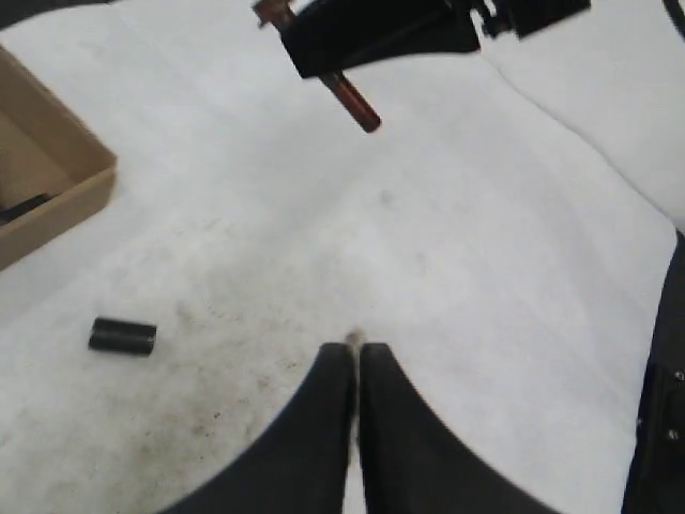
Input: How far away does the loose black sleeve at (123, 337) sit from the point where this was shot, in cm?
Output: 30.0
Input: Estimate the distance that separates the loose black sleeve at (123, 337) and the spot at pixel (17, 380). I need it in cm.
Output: 5.4
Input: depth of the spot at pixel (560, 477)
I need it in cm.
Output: 39.1
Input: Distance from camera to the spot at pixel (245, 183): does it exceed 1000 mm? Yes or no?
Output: no
